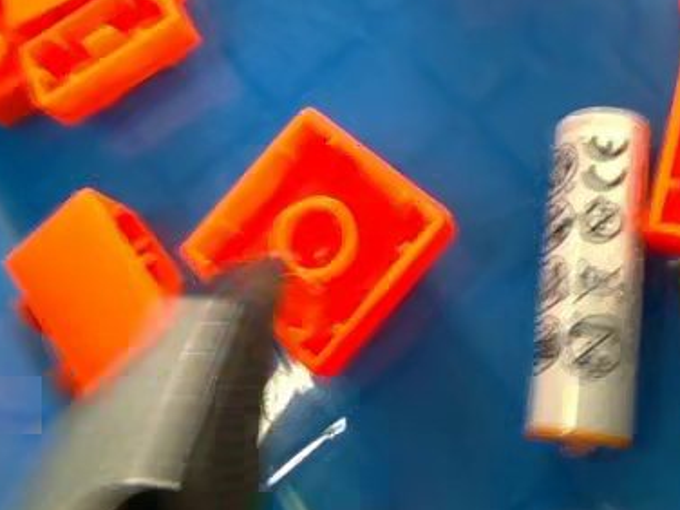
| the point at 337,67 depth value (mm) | 145 |
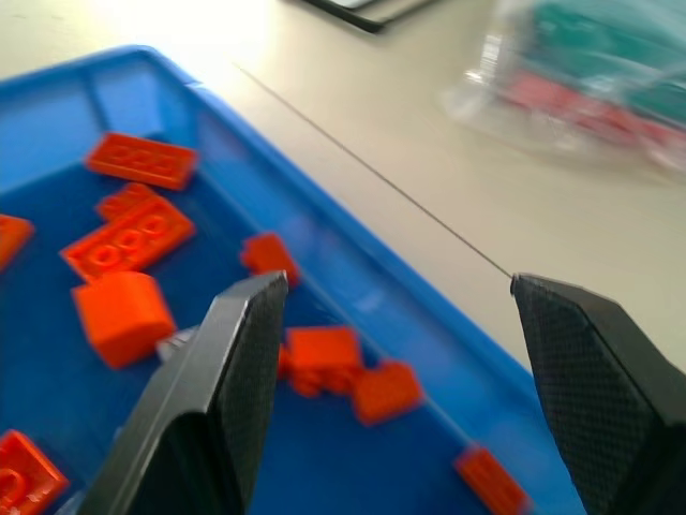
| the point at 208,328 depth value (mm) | 70 |
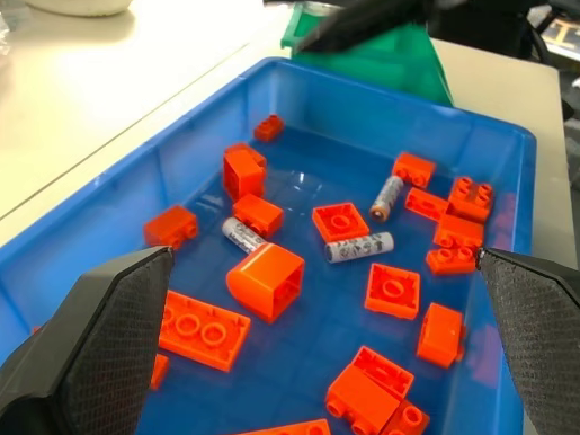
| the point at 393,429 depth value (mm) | 198 |
